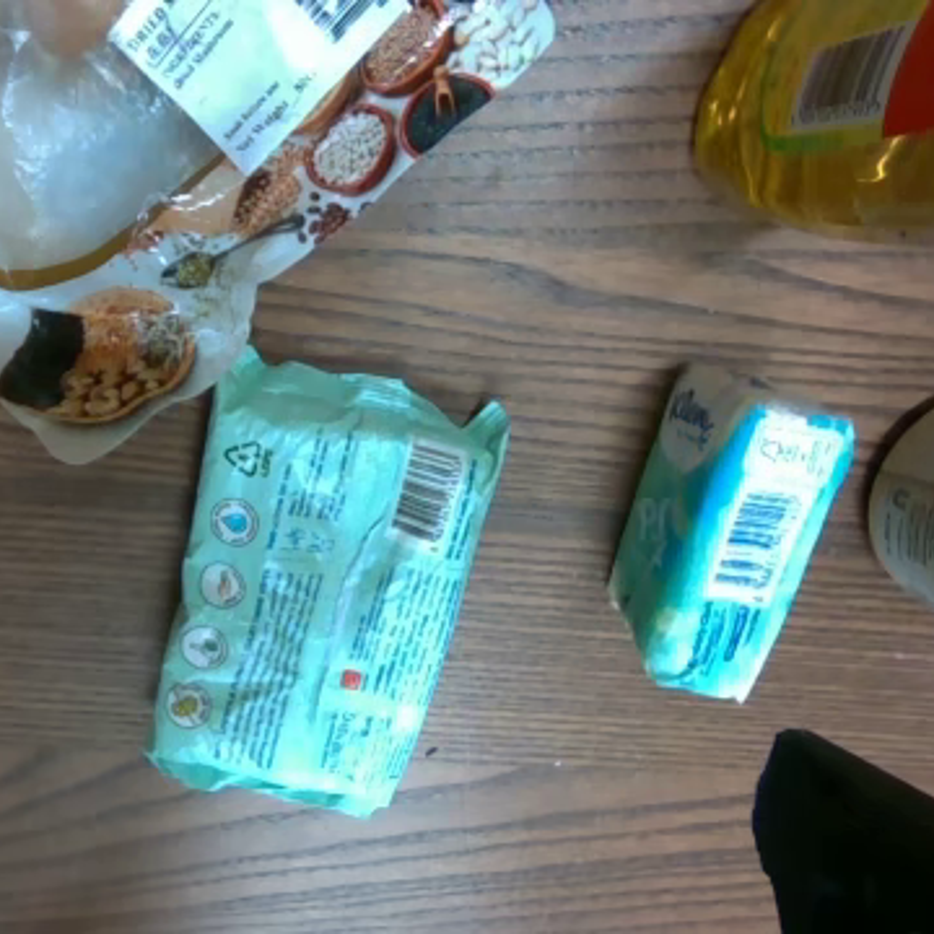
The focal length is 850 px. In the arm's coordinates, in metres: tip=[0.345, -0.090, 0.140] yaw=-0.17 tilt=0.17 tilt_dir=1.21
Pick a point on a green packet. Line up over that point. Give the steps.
Green packet: pixel (348, 481)
Going straight down, the gripper lands at: (329, 460)
Error right in the image ≈ 0.005 m
Error up in the image ≈ -0.005 m
Image right, in the arm's axes = (cos(yaw), sin(yaw)) = (cos(-0.17), sin(-0.17)) = (0.986, -0.169)
Image up, in the arm's axes = (-sin(yaw), cos(yaw)) = (0.169, 0.986)
Move = error right * image right + error up * image up = 0.005 * (0.986, -0.169) + (-0.005) * (0.169, 0.986) = (0.004, -0.006) m
Goal = tip + move = (0.345, -0.090) + (0.004, -0.006) = (0.349, -0.096) m
Distance to move = sqrt(0.004^2 + (-0.006)^2) = 0.007 m
Lined up before the move (within 0.02 m)? 0.007 < 0.02, so yes
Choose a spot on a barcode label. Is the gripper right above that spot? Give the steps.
Barcode label: pixel (434, 476)
Going straight down, the gripper lands at: (329, 460)
Error right in the image ≈ 0.027 m
Error up in the image ≈ -0.004 m
Image right, in the arm's axes = (cos(yaw), sin(yaw)) = (cos(-0.17), sin(-0.17)) = (0.986, -0.169)
Image up, in the arm's axes = (-sin(yaw), cos(yaw)) = (0.169, 0.986)
Move = error right * image right + error up * image up = 0.027 * (0.986, -0.169) + (-0.004) * (0.169, 0.986) = (0.026, -0.009) m
Goal = tip + move = (0.345, -0.090) + (0.026, -0.009) = (0.371, -0.099) m
Distance to move = sqrt(0.026^2 + (-0.009)^2) = 0.028 m
Lined up (within 0.02 m)? 0.028 >= 0.02, so no
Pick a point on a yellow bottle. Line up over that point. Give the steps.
Yellow bottle: pixel (911, 118)
Going straight down, the gripper lands at: (329, 460)
Error right in the image ≈ 0.094 m
Error up in the image ≈ 0.077 m
Image right, in the arm's axes = (cos(yaw), sin(yaw)) = (cos(-0.17), sin(-0.17)) = (0.986, -0.169)
Image up, in the arm's axes = (-sin(yaw), cos(yaw)) = (0.169, 0.986)
Move = error right * image right + error up * image up = 0.094 * (0.986, -0.169) + 0.077 * (0.169, 0.986) = (0.106, 0.060) m
Goal = tip + move = (0.345, -0.090) + (0.106, 0.060) = (0.451, -0.030) m
Distance to move = sqrt(0.106^2 + 0.060^2) = 0.122 m
Lined up before the move (within 0.02 m)? 0.122 >= 0.02, so no
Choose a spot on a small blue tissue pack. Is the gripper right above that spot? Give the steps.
Small blue tissue pack: pixel (751, 452)
Going straight down, the gripper lands at: (329, 460)
Error right in the image ≈ 0.093 m
Error up in the image ≈ 0.011 m
Image right, in the arm's axes = (cos(yaw), sin(yaw)) = (cos(-0.17), sin(-0.17)) = (0.986, -0.169)
Image up, in the arm's axes = (-sin(yaw), cos(yaw)) = (0.169, 0.986)
Move = error right * image right + error up * image up = 0.093 * (0.986, -0.169) + 0.011 * (0.169, 0.986) = (0.094, -0.005) m
Goal = tip + move = (0.345, -0.090) + (0.094, -0.005) = (0.439, -0.095) m
Distance to move = sqrt(0.094^2 + (-0.005)^2) = 0.094 m
Lined up (within 0.02 m)? 0.094 >= 0.02, so no
